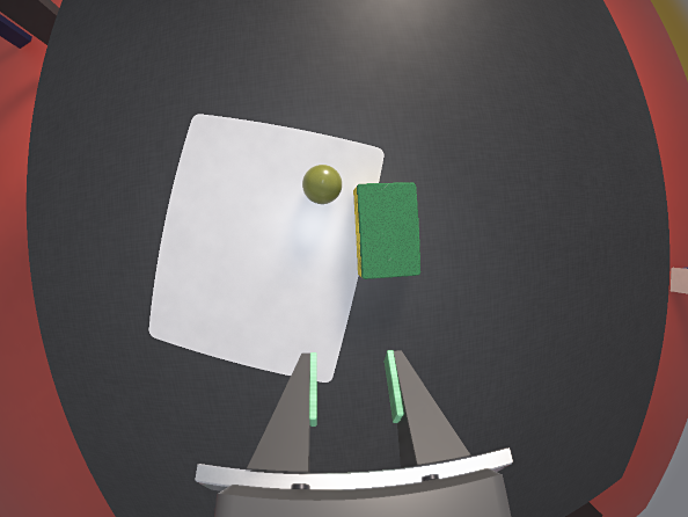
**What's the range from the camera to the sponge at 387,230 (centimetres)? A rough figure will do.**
30 centimetres.

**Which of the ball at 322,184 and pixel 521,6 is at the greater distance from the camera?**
Pixel 521,6.

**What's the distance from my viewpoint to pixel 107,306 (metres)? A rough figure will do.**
0.30 metres.

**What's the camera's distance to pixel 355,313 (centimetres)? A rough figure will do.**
33 centimetres.

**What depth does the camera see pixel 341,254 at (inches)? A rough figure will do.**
13 inches.

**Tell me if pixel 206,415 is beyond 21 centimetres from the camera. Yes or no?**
Yes.

